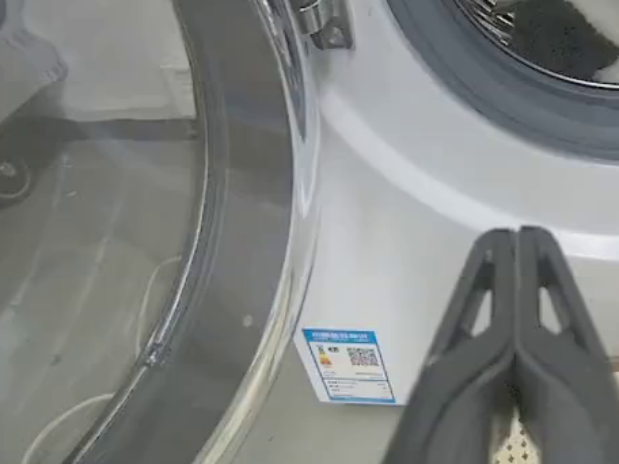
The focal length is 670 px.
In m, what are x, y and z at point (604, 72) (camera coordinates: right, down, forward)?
(0.268, -0.150, 0.571)

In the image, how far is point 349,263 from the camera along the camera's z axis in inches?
22.08

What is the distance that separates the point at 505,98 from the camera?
0.437 metres

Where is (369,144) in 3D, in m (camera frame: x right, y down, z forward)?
(0.042, -0.062, 0.488)

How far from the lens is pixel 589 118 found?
437 millimetres

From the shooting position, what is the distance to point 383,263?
0.549 m

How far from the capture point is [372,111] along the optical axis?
1.570 ft

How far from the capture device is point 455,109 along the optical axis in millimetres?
455

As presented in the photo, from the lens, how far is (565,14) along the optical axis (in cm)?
57.1

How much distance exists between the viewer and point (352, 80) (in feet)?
1.535

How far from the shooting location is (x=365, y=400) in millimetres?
685

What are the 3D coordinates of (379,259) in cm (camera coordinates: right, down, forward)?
(5.5, 2.4, 54.8)
